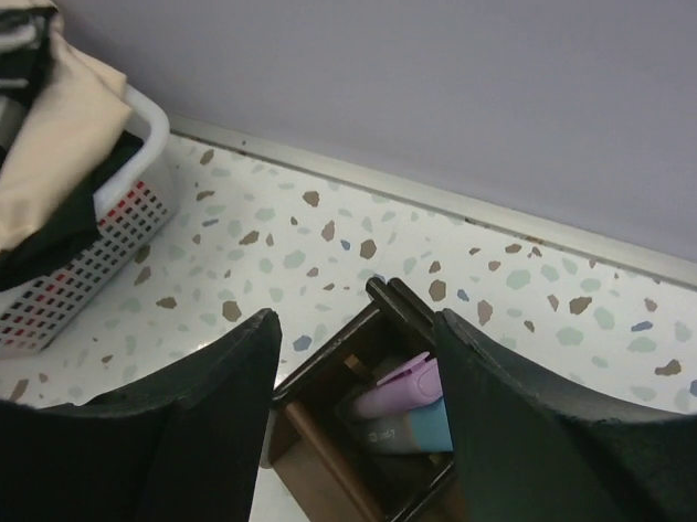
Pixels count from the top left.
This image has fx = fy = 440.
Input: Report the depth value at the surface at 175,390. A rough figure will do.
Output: 8 centimetres
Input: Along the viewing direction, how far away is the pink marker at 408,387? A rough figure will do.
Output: 19 centimetres
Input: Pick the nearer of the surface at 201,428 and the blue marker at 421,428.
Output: The surface at 201,428
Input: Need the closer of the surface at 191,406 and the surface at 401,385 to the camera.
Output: The surface at 191,406
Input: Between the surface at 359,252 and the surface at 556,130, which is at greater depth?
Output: The surface at 359,252
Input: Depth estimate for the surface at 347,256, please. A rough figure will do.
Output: 38 centimetres
